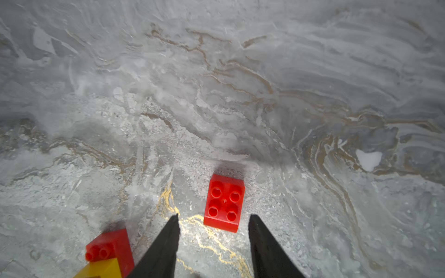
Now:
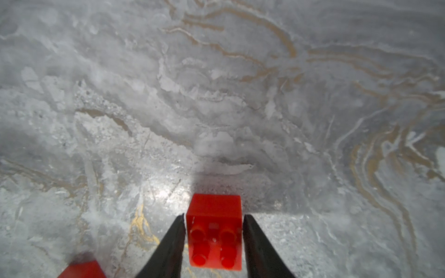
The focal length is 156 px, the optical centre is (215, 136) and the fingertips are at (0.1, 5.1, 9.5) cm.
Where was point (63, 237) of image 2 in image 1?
[105, 206]
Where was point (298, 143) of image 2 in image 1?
[276, 142]
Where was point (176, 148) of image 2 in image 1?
[200, 141]
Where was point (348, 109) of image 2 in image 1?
[302, 124]
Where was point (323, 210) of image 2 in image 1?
[293, 190]
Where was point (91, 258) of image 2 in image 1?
[122, 226]
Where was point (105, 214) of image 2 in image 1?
[142, 187]
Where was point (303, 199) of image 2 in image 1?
[280, 181]
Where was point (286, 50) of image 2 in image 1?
[267, 90]
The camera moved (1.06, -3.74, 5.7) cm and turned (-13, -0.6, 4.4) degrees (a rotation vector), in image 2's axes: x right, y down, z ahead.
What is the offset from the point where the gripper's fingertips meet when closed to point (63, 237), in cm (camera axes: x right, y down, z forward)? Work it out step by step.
In image 1: (105, 206)
Lens distortion: small
Corrected for the turn = (105, 206) rotated by (13, 0.6, -4.4) degrees = (119, 174)
Shift in y = 174 - 237 = -63 px
Pixels from centre = 174 - 136 = 38 px
Depth = (focal length * move down - pixels from centre * move ahead) / shift = (156 * (-3.74) - 38 * 5.7) / (-63) = (-583.44 - 216.6) / (-63) = -800.04 / (-63) = 12.7 cm
Right of the camera ~ -12.4 cm
Down from the camera ~ 7.7 cm
Offset = (right, down, depth) - fingertips = (-12.4, 7.7, 12.7) - (0.1, 5.1, 9.5) = (-12.5, 2.6, 3.2) cm
Between the fingers? no
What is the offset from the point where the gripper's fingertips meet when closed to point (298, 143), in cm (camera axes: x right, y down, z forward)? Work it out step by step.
In image 1: (276, 142)
Lens distortion: small
Corrected for the turn = (276, 142) rotated by (13, 0.6, -4.4) degrees = (278, 101)
Shift in y = 101 - 143 = -42 px
Pixels from centre = 101 - 136 = -35 px
Depth = (focal length * move down - pixels from centre * move ahead) / shift = (156 * (-3.74) - (-35) * 5.7) / (-42) = (-583.44 - (-199.5)) / (-42) = -383.94 / (-42) = 9.1 cm
Right of the camera = (x - centre x) * depth / focal length = (298 - 215) * 9.1 / 156 = 4.8 cm
Down from the camera = (y - centre y) * depth / focal length = (143 - 136) * 9.1 / 156 = 0.4 cm
Offset = (right, down, depth) - fingertips = (4.8, 0.4, 9.1) - (0.1, 5.1, 9.5) = (4.7, -4.7, -0.4) cm
Between the fingers? no
